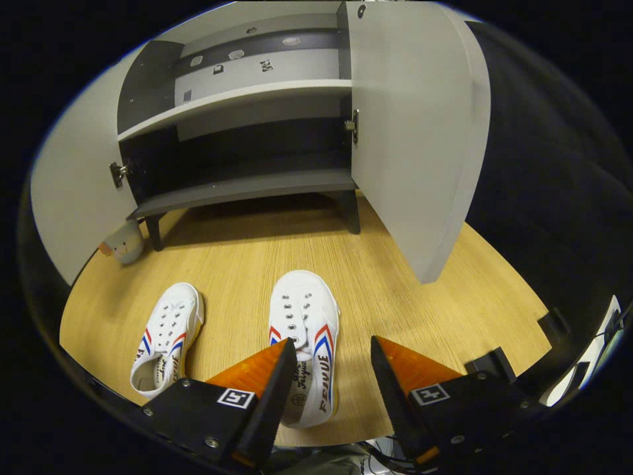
- Is the camera more than 30 centimetres away from the point at x=402, y=235? (Y/N)
- N
- Is the camera more than 10 centimetres away from the wooden floor at x=419, y=311? (Y/N)
- Y
- Is the camera more than 76 centimetres away from the dark bottom shelf at x=249, y=187? (Y/N)
- N
